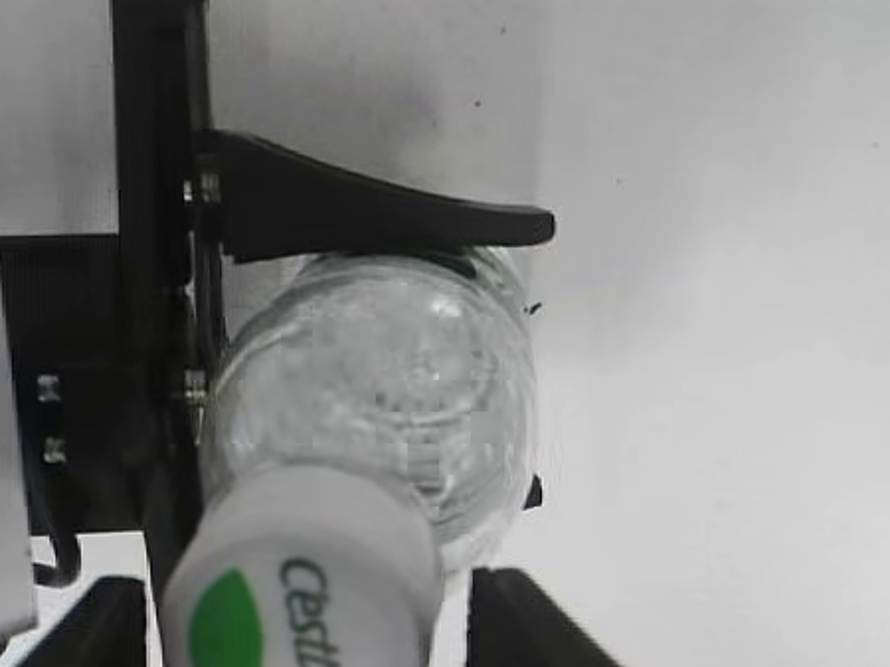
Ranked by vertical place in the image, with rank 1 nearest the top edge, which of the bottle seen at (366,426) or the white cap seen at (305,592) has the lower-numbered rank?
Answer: the bottle
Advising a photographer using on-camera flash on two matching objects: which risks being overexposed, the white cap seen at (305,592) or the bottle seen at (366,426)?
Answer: the white cap
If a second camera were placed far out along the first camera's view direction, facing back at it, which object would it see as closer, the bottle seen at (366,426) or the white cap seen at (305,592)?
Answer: the bottle
